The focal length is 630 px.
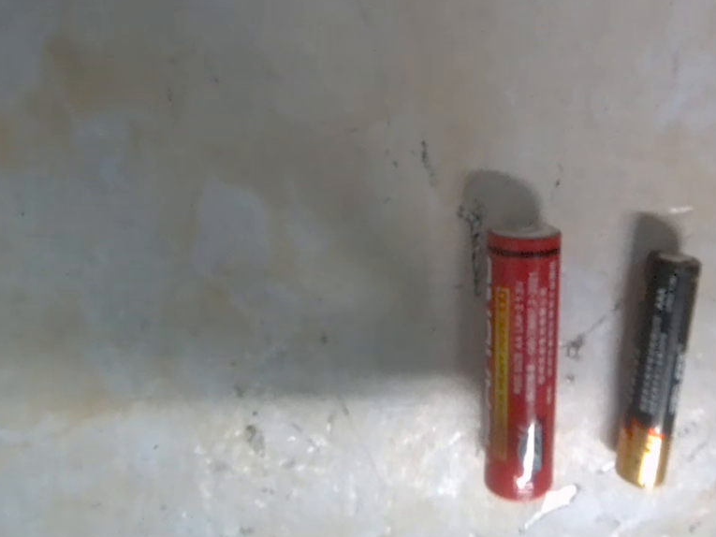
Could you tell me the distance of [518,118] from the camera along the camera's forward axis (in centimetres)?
10.9

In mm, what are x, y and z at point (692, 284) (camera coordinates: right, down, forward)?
(60, 3, 103)

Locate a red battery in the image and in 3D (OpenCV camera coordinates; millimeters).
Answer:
(522,363), at (29, 16, 108)

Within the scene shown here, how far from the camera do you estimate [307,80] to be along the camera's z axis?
11.3cm

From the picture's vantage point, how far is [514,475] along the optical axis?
0.11 metres

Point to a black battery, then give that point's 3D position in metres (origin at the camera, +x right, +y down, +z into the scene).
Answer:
(654,371), at (0.055, 0.018, 0.109)

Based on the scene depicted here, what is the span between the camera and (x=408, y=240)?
4.64 inches

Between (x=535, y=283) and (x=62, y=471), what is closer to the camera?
(x=535, y=283)

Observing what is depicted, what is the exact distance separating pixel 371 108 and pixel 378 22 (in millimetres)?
14

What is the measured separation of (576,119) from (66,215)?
0.299ft

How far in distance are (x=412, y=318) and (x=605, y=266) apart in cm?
3.8

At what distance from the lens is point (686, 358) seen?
11.6 cm

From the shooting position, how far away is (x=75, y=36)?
0.384ft

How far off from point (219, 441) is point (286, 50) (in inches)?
2.77

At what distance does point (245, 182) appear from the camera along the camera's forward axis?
0.12 m

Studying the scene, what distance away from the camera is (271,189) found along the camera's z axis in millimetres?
119

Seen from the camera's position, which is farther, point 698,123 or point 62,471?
point 62,471

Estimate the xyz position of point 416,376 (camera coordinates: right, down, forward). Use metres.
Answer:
(0.012, 0.019, 0.125)
